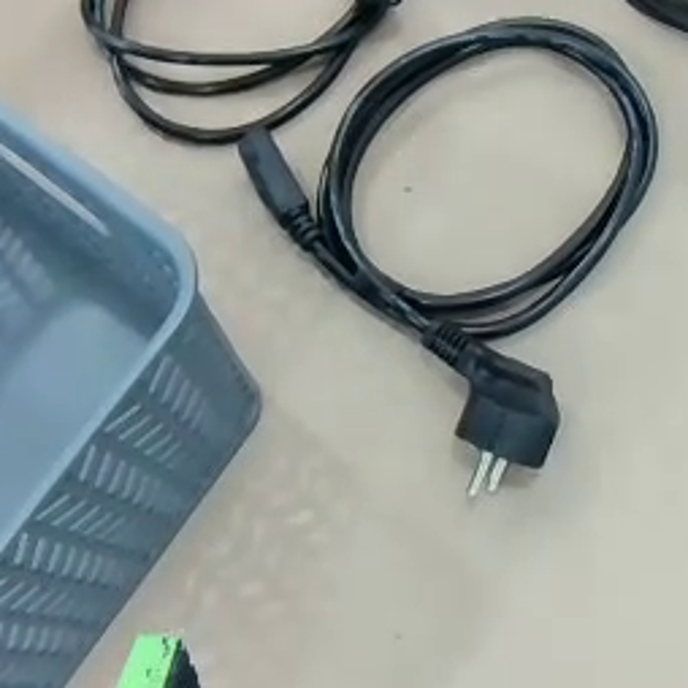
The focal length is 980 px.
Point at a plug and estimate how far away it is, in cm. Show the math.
Location: (510, 415)
Edge pixels: (461, 419), (559, 419)
Apparent size = 559 − 461 = 98 px
Actual size ≈ 3.6 cm
Distance from the camera = focal length × actual size / apparent size = 980 × 3.6 / 98 = 36.0 cm
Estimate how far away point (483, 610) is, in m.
0.369
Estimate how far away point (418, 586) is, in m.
0.374
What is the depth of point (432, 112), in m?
0.443
